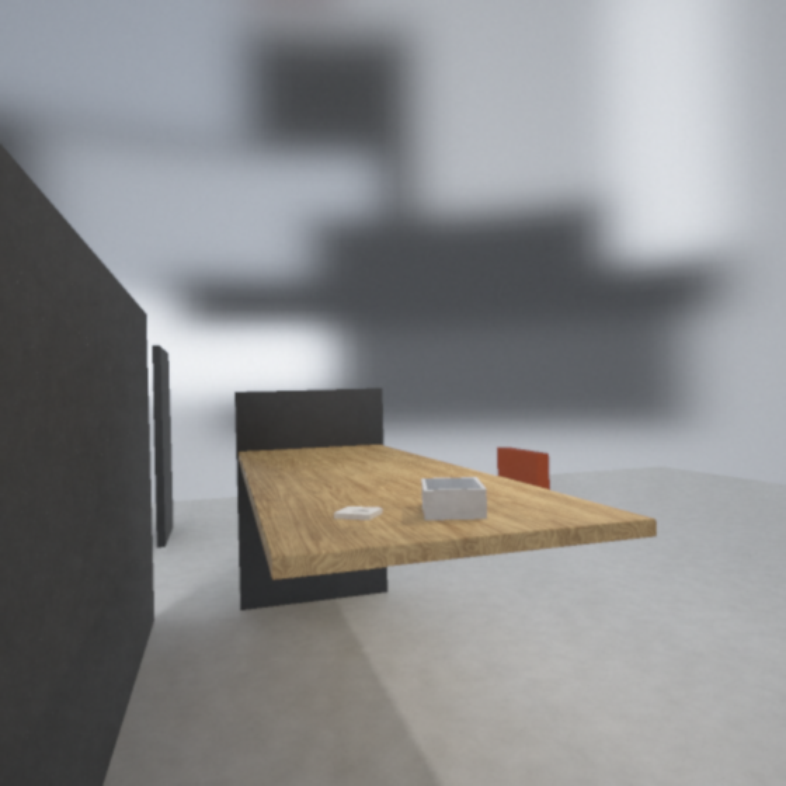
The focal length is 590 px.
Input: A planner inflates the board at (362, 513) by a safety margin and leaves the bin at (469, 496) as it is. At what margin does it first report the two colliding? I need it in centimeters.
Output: 7.4
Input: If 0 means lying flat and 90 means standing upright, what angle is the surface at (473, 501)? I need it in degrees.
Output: 90
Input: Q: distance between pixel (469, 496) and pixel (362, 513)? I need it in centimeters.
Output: 18.7
